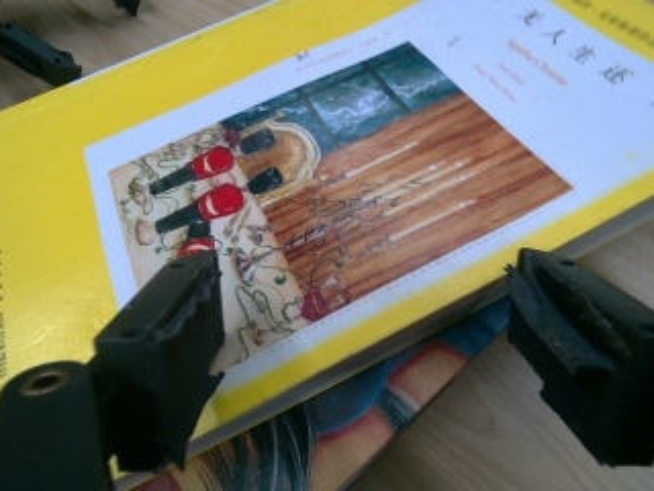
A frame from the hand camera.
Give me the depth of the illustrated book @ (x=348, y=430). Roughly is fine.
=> 105 mm
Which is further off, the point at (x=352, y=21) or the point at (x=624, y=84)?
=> the point at (x=352, y=21)
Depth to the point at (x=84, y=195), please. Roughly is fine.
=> 131 mm
